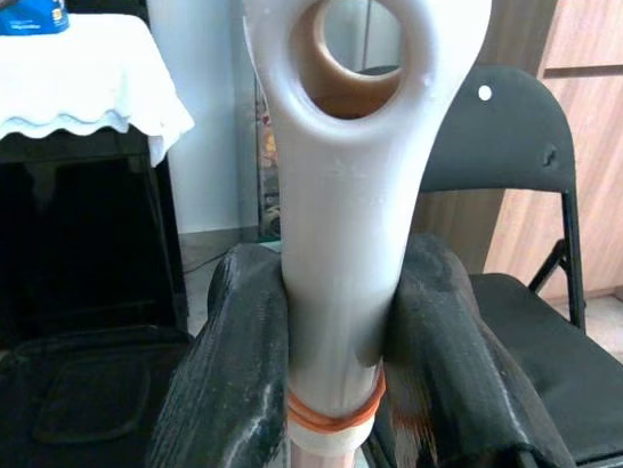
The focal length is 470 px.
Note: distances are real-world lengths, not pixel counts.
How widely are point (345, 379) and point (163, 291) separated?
0.861 m

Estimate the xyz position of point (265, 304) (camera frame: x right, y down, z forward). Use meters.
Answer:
(-0.007, 0.011, 0.074)

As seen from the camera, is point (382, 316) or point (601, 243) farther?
point (601, 243)

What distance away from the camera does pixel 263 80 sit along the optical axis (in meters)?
0.063

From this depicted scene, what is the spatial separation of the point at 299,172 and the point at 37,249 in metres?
0.902

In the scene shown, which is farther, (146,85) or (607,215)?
(607,215)

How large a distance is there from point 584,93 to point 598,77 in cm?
3.7

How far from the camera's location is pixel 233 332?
6.7cm

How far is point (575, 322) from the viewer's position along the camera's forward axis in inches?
28.99

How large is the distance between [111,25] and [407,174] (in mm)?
775

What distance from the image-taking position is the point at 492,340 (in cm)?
6.5

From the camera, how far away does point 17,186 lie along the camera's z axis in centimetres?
77.6

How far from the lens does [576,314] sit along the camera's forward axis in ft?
2.417

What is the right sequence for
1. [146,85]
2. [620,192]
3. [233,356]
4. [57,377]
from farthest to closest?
1. [620,192]
2. [57,377]
3. [146,85]
4. [233,356]

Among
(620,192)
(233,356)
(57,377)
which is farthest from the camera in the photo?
(620,192)

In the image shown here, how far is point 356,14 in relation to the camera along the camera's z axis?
1.228 meters

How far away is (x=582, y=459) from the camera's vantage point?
51.6 cm

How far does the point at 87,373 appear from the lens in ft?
2.620

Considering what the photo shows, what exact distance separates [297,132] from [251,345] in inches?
1.18

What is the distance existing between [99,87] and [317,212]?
0.615m

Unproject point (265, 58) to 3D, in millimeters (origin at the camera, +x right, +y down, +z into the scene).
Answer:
(-6, -23, 61)

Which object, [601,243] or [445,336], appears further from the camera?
[601,243]

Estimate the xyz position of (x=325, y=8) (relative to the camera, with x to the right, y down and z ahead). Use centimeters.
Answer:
(0.2, -3.1, 6.5)
